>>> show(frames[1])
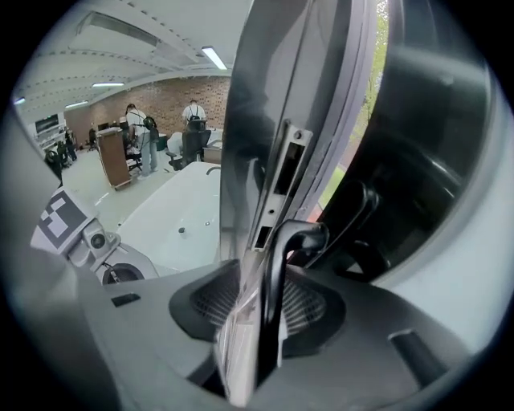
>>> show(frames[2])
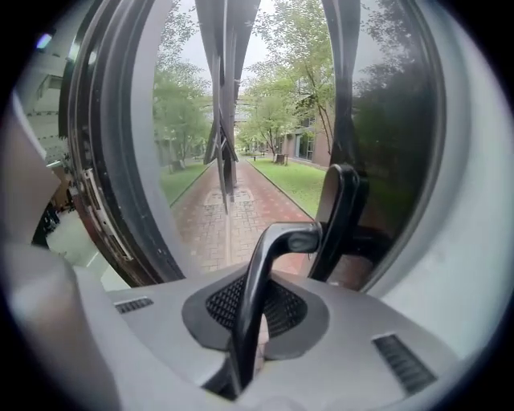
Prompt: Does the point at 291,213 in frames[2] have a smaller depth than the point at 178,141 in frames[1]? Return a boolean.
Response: True

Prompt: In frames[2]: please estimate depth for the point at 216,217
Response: 7.5 ft

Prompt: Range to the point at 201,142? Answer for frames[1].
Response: 5.0 ft

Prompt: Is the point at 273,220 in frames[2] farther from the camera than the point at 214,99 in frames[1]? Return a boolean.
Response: False

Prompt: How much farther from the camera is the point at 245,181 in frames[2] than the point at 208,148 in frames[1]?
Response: 9.3 ft

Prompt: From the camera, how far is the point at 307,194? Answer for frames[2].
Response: 10.4 ft

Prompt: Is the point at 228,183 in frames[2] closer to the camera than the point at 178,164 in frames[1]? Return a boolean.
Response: False

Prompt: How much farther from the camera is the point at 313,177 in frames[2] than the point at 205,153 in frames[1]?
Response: 10.1 ft

